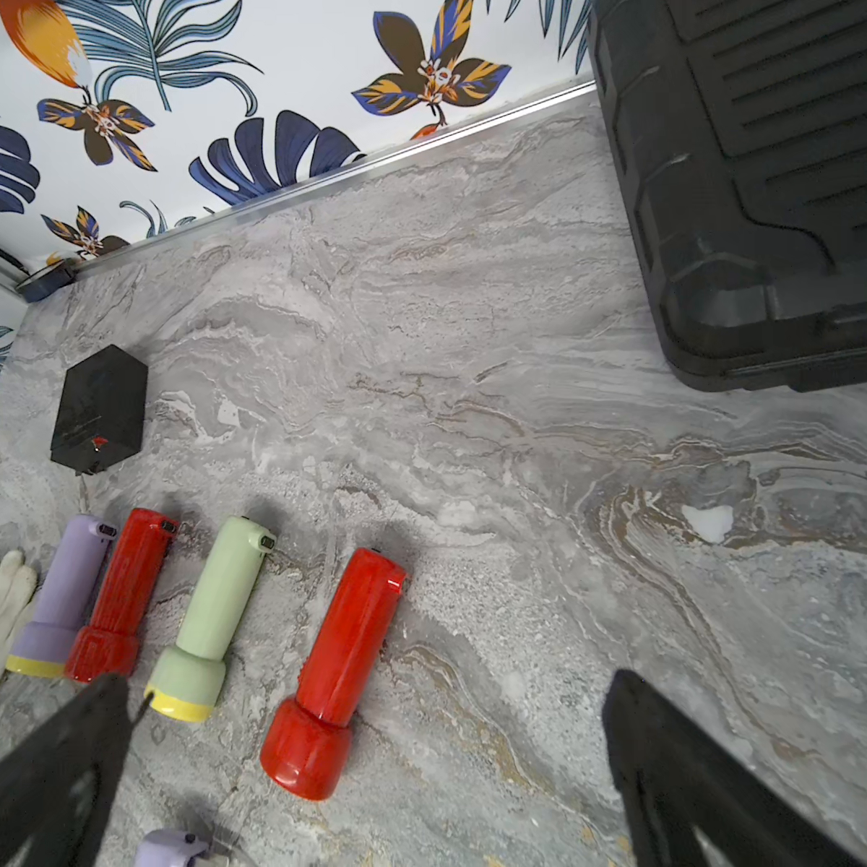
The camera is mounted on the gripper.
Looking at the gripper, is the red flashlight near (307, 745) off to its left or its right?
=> Left
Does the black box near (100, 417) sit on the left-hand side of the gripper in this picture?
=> Yes
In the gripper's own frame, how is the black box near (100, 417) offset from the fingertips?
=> 25.2cm left, 10.5cm down, 33.8cm forward
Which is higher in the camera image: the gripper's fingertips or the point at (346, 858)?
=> The gripper's fingertips
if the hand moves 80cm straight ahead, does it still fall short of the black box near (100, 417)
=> No
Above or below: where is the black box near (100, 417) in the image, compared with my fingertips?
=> Above
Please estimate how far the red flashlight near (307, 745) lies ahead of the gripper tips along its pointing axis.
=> About 9.6cm
